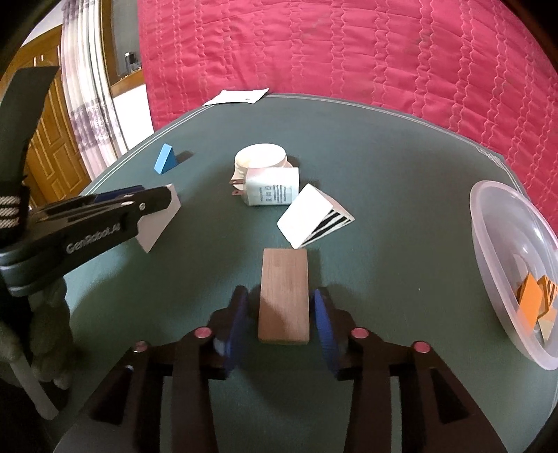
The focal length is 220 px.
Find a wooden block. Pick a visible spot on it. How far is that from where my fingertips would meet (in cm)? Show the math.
Where the fingertips would meet: pixel (281, 295), depth ≈ 12.9 cm
Wooden block: pixel (283, 323), depth ≈ 10.7 cm
Forward = object depth - fingertip depth = 10.7 - 12.9 = -2.2 cm
Right of the fingertips ≈ 0.1 cm
Down from the fingertips ≈ 1.0 cm
Total distance = √(forward² + right² + down²) = √((-2.2)² + 0.1² + 1.0²) = 2.4 cm
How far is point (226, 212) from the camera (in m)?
0.182
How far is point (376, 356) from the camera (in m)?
0.062
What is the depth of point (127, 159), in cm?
28.8
